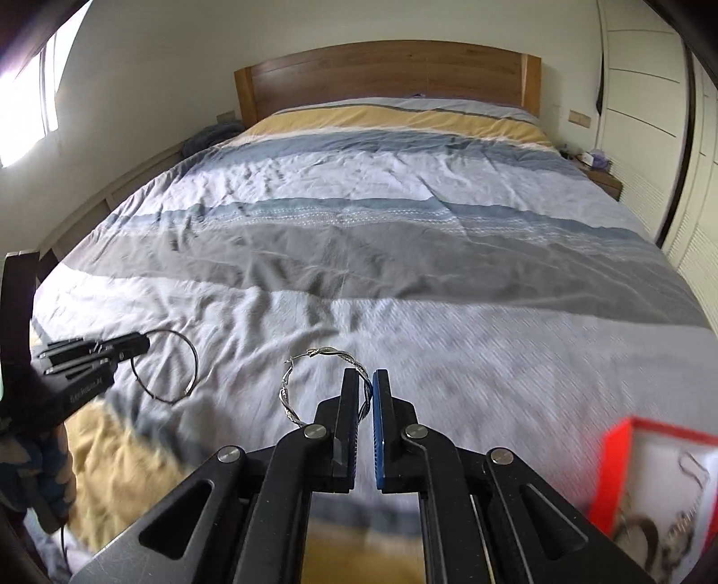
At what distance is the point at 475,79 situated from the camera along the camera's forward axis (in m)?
1.047

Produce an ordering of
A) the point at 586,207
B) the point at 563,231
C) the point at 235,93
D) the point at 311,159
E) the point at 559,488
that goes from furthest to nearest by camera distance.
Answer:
1. the point at 235,93
2. the point at 311,159
3. the point at 586,207
4. the point at 563,231
5. the point at 559,488

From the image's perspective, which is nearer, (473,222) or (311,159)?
(473,222)

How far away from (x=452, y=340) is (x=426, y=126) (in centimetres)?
107.2

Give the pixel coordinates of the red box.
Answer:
(615, 472)

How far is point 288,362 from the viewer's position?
0.756ft

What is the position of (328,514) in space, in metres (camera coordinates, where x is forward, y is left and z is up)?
(0.143, 0.024, -0.136)

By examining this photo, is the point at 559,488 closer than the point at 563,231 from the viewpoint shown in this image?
Yes

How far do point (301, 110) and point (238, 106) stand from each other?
75.5cm

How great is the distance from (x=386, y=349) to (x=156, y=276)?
37.3 centimetres

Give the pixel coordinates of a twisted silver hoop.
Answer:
[314,360]

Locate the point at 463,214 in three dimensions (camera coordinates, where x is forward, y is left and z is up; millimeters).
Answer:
(394, -152, 142)

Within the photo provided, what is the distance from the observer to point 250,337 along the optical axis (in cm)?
25.3

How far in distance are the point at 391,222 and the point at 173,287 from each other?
324 mm

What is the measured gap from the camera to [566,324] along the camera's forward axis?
0.730ft

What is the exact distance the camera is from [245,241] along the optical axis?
1.255 ft

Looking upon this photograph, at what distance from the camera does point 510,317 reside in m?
0.238

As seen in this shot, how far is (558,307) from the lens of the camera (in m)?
0.238

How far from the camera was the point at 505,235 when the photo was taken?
13.56 inches
